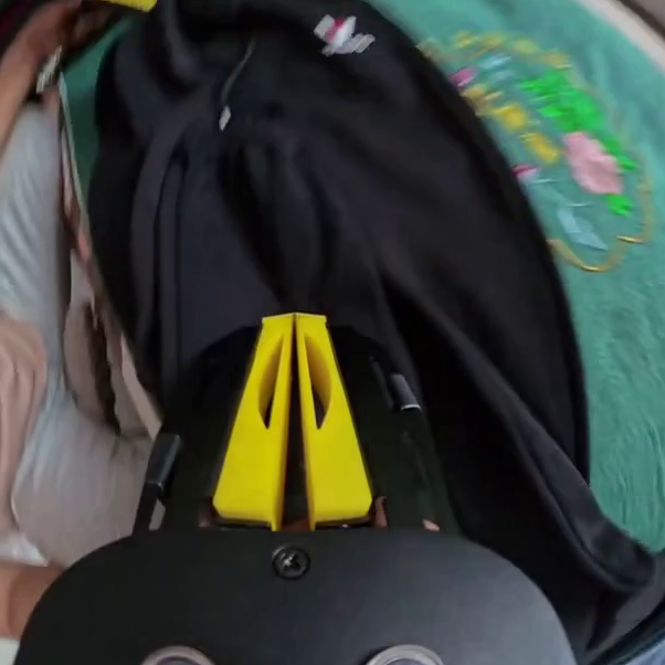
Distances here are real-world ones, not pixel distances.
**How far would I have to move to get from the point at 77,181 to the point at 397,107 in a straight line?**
428 mm

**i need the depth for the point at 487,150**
240 mm

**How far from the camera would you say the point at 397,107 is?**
256 mm

